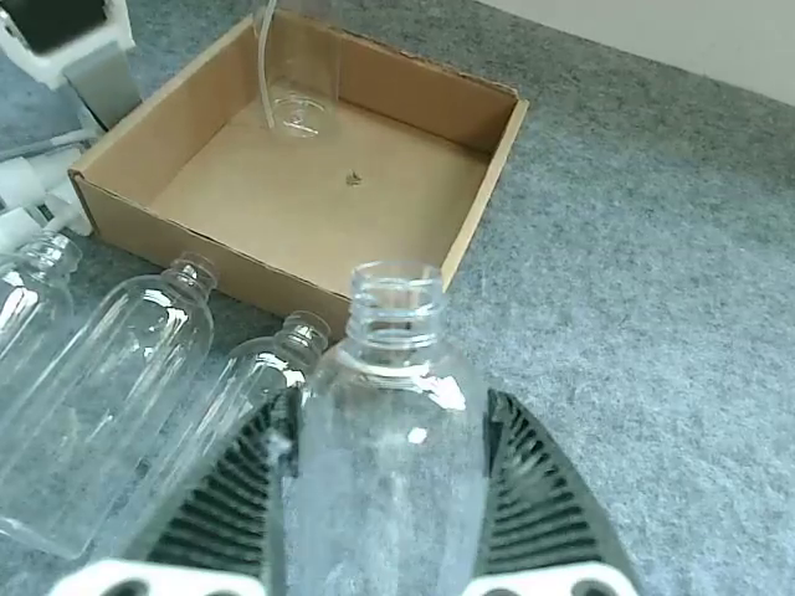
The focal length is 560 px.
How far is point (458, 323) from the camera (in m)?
0.255
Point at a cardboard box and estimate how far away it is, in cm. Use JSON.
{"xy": [191, 174], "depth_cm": 27.7}
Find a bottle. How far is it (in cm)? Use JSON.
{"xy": [390, 487], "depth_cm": 11.2}
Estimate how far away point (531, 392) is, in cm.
24.0
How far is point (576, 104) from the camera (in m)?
0.365
